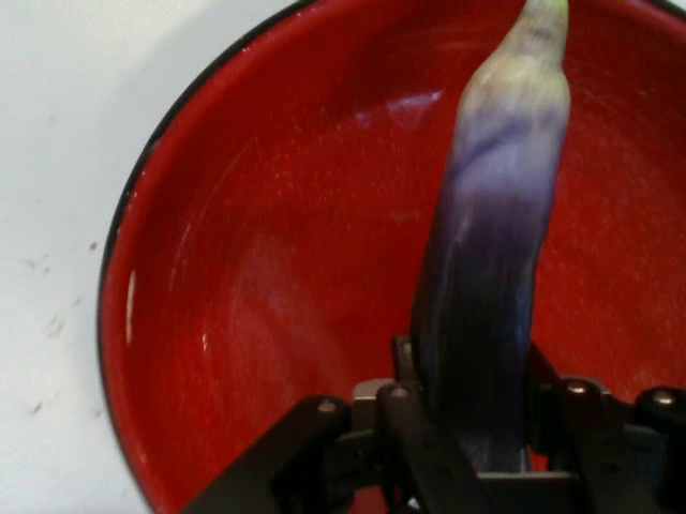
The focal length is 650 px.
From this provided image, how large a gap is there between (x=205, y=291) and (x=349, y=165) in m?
0.072

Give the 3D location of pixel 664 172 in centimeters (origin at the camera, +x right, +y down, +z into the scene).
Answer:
(11.4, -3.0, 23.3)

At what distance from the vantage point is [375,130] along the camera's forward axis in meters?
0.237

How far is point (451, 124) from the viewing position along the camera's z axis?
236mm

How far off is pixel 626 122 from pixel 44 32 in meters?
0.213

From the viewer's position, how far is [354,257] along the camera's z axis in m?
0.243

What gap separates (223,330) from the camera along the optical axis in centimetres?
24.7

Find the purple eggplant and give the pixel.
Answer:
(489,268)

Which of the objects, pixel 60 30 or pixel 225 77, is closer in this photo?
pixel 225 77

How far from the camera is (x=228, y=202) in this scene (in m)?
0.239

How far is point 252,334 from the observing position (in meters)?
0.248

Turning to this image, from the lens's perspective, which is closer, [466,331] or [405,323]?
[466,331]

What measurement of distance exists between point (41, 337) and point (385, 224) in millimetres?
140

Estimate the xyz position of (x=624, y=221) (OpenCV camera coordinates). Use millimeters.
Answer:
(101, -13, 236)

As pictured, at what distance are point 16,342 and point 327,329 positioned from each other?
121mm

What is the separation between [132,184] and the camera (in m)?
0.218

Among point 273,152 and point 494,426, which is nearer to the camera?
point 494,426

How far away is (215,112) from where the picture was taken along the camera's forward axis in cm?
21.6
